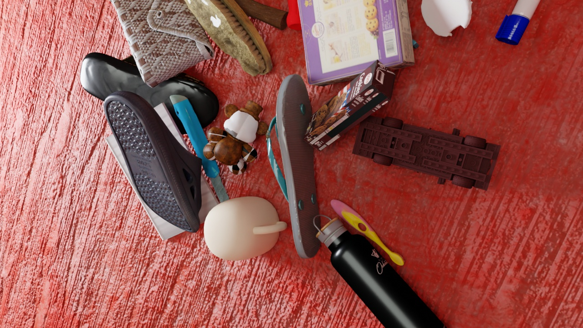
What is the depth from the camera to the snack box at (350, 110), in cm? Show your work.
Edge pixels: (308, 143), (392, 71)
Real size across the line of sight ~ 14.8 cm
Size in the image = sqrt((392 - 308)**2 + (143 - 71)**2) = 111 px
Focal length ~ 420 px
Depth = focal length * real size / size in the image = 420 * 14.8 / 111 = 56.0 cm
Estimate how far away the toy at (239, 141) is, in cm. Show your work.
Edge pixels: (256, 102), (221, 164)
Real size across the line of sight ~ 11.2 cm
Size in the image = sqrt((256 - 221)**2 + (164 - 102)**2) = 71 px
Depth = focal length * real size / size in the image = 420 * 11.2 / 71 = 66.3 cm
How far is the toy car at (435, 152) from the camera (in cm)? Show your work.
Edge pixels: (358, 128), (493, 170)
Real size across the line of sight ~ 18.3 cm
Size in the image = sqrt((493 - 358)**2 + (170 - 128)**2) = 141 px
Depth = focal length * real size / size in the image = 420 * 18.3 / 141 = 54.5 cm
